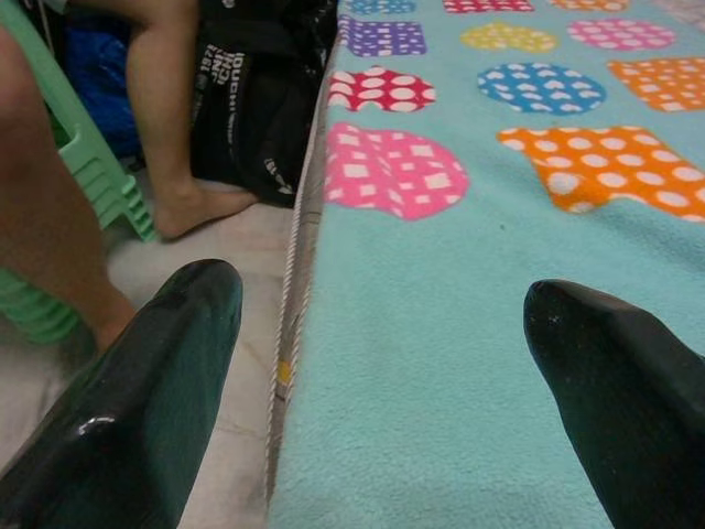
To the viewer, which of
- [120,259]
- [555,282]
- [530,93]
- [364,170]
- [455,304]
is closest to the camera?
[555,282]

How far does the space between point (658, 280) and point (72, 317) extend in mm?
853

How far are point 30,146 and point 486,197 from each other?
436mm

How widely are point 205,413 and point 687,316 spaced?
0.832 feet

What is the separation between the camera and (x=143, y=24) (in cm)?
79.4

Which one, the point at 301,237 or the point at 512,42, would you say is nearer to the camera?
the point at 301,237

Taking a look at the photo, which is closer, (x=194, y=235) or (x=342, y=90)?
(x=342, y=90)

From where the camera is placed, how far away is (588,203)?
11.92 inches

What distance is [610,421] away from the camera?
0.234 ft

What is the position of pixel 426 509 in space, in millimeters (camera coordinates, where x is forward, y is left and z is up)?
(171, -27, -94)

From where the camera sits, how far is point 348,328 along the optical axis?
0.232m

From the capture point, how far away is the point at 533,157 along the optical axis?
0.373 metres

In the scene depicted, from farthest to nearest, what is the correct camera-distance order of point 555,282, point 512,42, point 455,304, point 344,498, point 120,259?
point 120,259 > point 512,42 > point 455,304 > point 344,498 > point 555,282

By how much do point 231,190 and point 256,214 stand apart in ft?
0.341

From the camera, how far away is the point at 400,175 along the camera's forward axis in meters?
0.347

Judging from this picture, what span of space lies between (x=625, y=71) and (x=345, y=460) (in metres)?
0.539

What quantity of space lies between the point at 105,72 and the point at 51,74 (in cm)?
43.7

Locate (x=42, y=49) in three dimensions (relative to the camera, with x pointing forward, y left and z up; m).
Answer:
(0.725, 0.503, 0.345)

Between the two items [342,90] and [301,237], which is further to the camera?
[342,90]

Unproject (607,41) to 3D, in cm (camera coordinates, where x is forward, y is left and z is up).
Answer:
(58.6, -32.9, 29.0)

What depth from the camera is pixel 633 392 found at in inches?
2.58

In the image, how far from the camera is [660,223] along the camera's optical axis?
0.290 meters

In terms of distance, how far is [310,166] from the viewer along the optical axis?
438 mm
